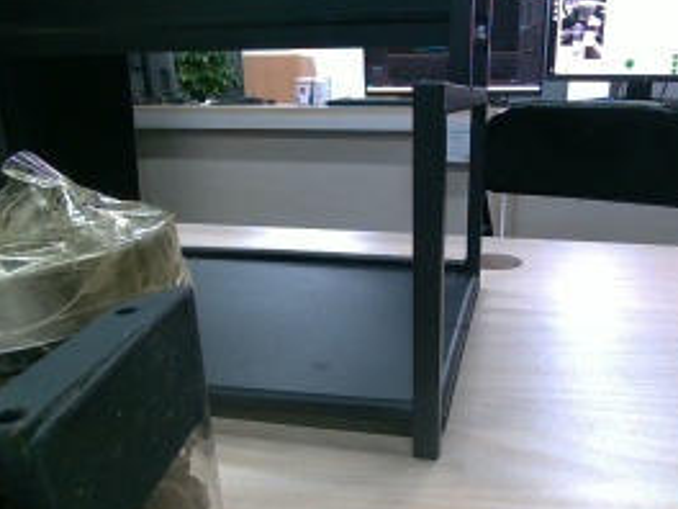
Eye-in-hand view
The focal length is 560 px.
[request] Is it the case that the point at (674, 68) is closer to the camera than the foil-topped jar @ (14, 273)?
[reply] nope
[request] How far is the foil-topped jar @ (14, 273) located from the point at (674, 68)? Answer in a sentence.
[reply] They're about 209.9 cm apart.
[request] is the point at (666, 176) further away than 150 cm from cam
[reply] nope
[request] Would the point at (491, 453) be farther from the viewpoint than the point at (494, 343)?
[reply] nope
[request] the depth at the point at (394, 73)? Answer in a sentence.
[reply] It's 211.7 cm away.
[request] Camera-to-point at (188, 26) range? Tell me briefly.
[reply] Roughly 42.6 cm from the viewpoint.
[request] In this picture, how far from the camera is the point at (286, 73)? Tell me briefly.
[reply] Roughly 502.9 cm.
